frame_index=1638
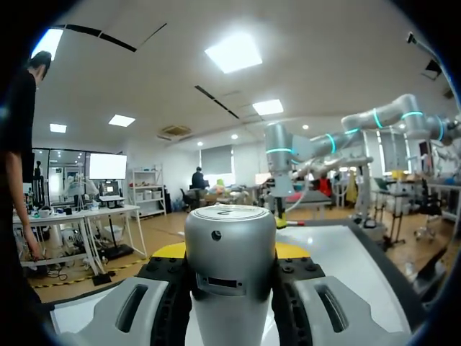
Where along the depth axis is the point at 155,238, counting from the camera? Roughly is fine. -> About 2.5 m
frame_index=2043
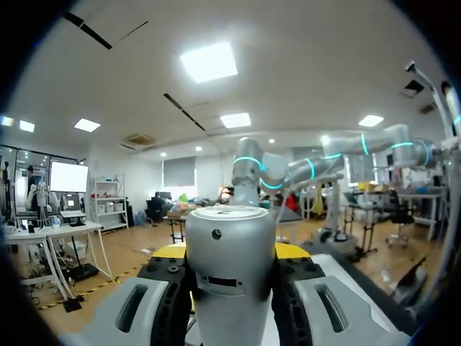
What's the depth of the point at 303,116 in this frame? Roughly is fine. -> About 3.1 m
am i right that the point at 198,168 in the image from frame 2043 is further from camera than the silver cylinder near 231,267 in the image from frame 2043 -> Yes
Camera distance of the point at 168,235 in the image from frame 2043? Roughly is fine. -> About 3.5 m
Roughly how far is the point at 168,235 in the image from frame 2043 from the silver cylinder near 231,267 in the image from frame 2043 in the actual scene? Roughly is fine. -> About 4.1 m
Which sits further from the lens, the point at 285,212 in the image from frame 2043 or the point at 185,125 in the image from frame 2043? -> The point at 185,125 in the image from frame 2043
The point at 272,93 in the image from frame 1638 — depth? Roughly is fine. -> About 2.6 m
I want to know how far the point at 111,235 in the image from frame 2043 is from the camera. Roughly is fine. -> About 2.8 m
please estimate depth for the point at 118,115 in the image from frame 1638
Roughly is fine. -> About 2.5 m
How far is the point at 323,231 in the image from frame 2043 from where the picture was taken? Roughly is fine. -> About 2.0 m
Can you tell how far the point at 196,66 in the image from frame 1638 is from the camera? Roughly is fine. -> About 1.7 m
